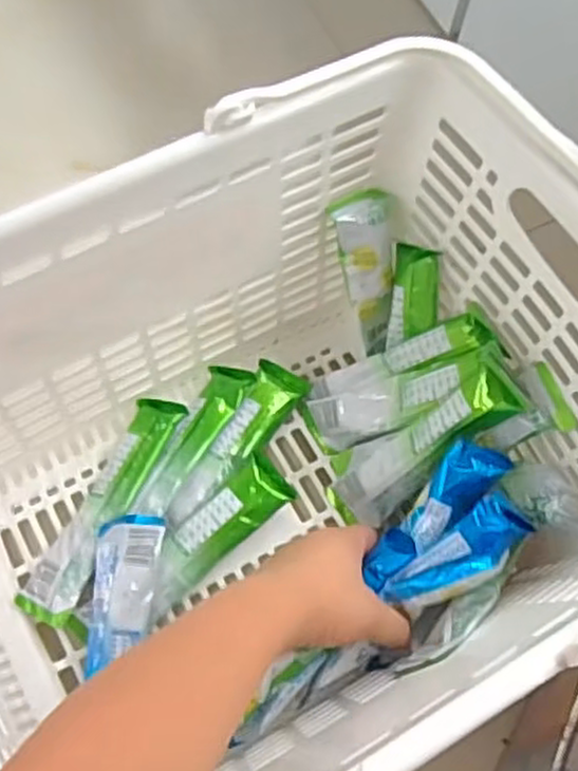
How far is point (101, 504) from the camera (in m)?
0.527
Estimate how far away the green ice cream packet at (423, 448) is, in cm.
51.8
